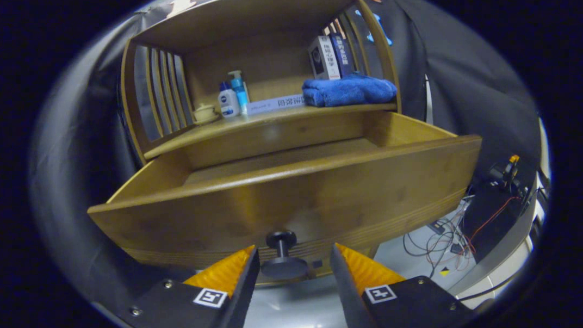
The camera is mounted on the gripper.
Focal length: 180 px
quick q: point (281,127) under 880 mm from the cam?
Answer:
yes
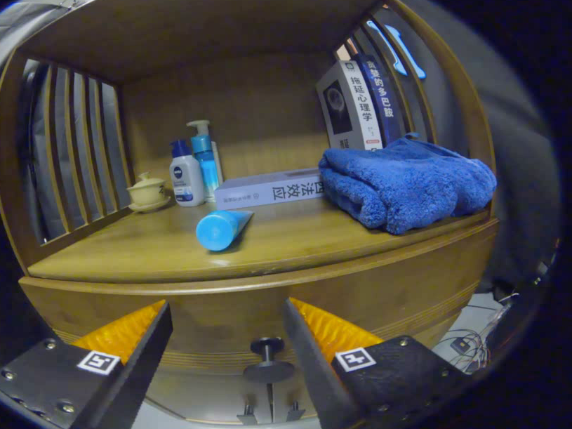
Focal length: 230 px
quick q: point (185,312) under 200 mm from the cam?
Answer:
yes
